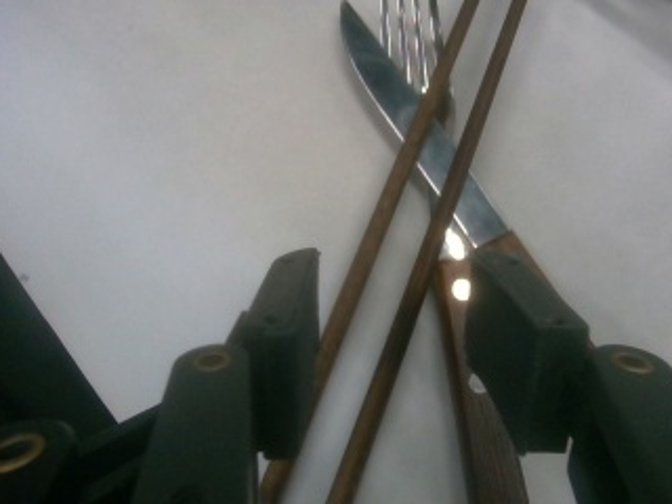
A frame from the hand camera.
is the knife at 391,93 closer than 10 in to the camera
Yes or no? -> Yes.
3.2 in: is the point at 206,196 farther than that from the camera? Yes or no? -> Yes.
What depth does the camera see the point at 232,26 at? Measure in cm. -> 18.3
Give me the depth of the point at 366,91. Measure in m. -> 0.169
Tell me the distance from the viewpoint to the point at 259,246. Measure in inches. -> 6.1
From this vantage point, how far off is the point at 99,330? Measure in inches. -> 6.0
